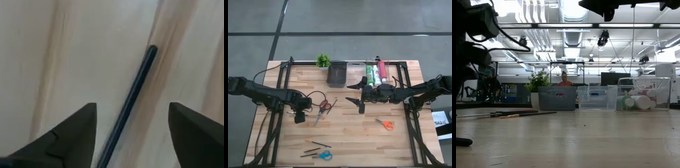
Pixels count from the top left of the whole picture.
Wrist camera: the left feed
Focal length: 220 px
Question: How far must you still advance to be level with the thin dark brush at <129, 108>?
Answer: 0.020 meters.

